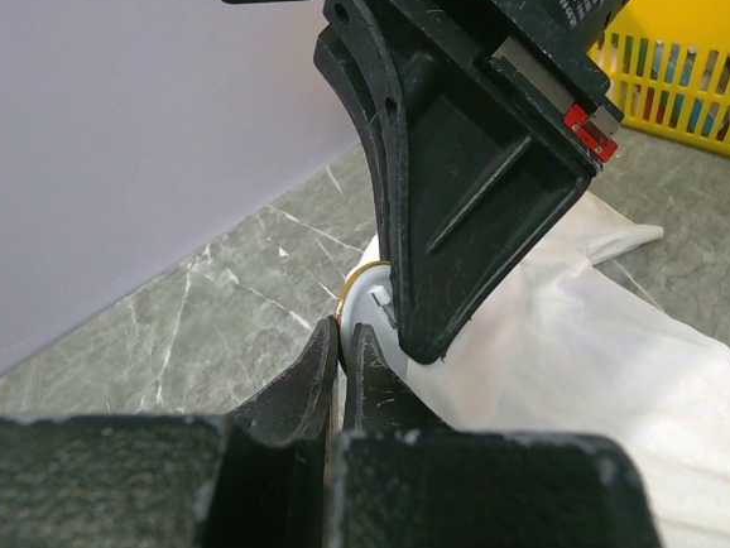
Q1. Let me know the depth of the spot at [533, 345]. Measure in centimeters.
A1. ~39.4 cm.

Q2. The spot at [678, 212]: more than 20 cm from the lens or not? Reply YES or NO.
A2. YES.

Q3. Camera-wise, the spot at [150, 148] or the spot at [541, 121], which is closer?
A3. The spot at [541, 121].

